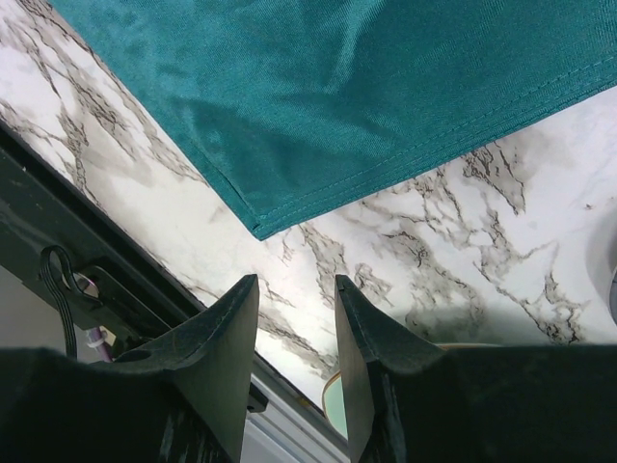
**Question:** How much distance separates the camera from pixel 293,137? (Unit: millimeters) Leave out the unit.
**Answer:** 162

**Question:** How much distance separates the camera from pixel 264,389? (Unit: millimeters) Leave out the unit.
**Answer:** 335

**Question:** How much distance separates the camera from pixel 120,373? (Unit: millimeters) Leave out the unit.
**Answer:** 42

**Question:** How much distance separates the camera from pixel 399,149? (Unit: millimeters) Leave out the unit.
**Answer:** 154

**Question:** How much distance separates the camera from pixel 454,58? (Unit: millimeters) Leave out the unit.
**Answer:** 128

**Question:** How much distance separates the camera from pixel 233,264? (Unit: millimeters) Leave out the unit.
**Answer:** 232

